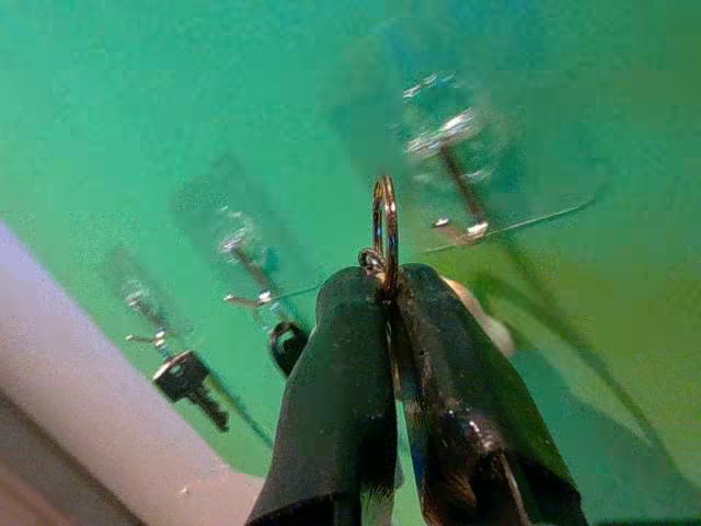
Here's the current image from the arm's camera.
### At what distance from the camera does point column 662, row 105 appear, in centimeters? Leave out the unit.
9.1

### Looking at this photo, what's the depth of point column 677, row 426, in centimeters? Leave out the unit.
13.5

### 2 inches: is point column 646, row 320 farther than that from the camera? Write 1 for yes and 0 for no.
1

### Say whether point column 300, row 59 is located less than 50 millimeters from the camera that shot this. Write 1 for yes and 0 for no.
0

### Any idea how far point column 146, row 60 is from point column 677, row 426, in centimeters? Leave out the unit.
20.5

